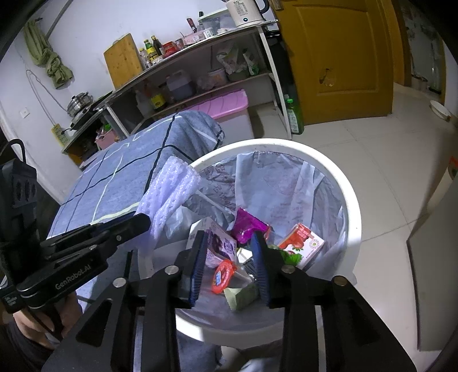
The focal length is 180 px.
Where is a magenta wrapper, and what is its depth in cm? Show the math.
Pixel: (249, 225)
Endpoints: (238, 245), (255, 217)
Apparent size = √((255 - 238)² + (245 - 217)²) = 33 px
Physical size ≈ 5.4 cm
Depth = focal length · physical size / apparent size = 180 · 5.4 / 33 = 29.5 cm
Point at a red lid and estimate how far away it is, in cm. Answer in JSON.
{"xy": [223, 276], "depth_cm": 20.3}
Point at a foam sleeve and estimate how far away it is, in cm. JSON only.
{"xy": [171, 188], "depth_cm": 15.8}
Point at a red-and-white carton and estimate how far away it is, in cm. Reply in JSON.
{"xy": [303, 243], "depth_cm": 22.2}
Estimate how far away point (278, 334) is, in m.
0.087
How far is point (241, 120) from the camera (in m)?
0.890
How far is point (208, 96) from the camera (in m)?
1.094
